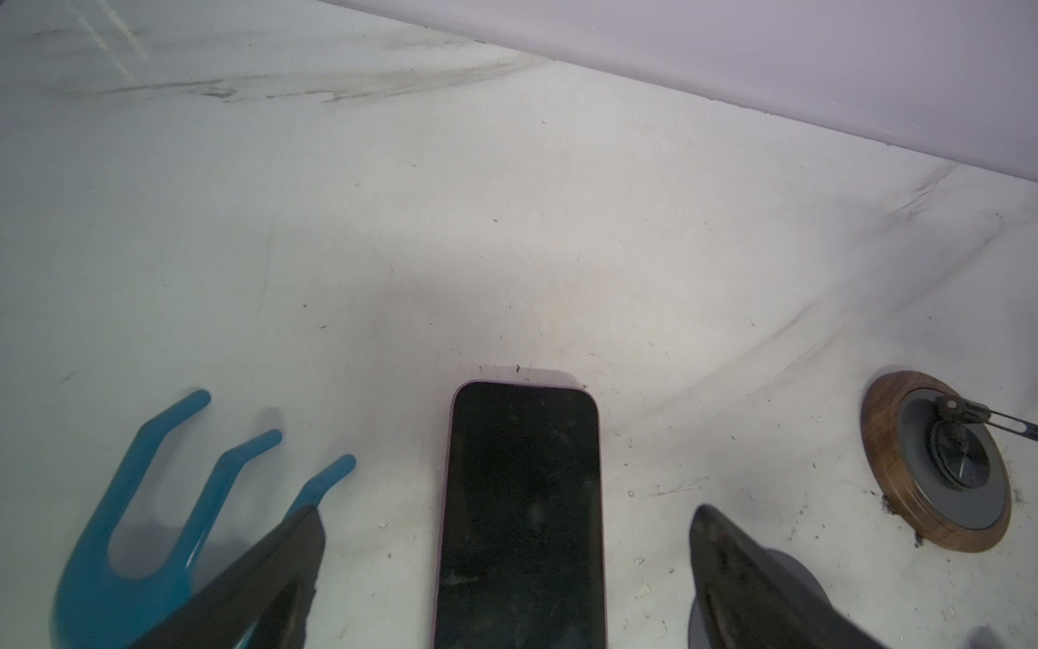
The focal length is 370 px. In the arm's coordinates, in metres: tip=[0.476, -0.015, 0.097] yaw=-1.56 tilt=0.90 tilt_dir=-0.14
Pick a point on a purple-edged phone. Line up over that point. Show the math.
Purple-edged phone: at (520, 550)
Going straight down, the gripper lands at: (482, 512)
Error right in the image ≈ 0.017 m
Error up in the image ≈ -0.014 m
Image right, in the arm's axes = (cos(yaw), sin(yaw)) = (cos(-1.56), sin(-1.56)) = (0.011, -1.000)
Image up, in the arm's axes = (-sin(yaw), cos(yaw)) = (1.000, 0.011)
Move = error right · image right + error up · image up = 0.017 · (0.011, -1.000) + (-0.014) · (1.000, 0.011) = (-0.014, -0.017) m
Target = tip + move = (0.476, -0.015) + (-0.014, -0.017) = (0.462, -0.032) m
Distance to move = √((-0.014)² + (-0.017)²) = 0.022 m
Lined up to begin with (within 0.02 m)? 0.022 ≥ 0.02, so no
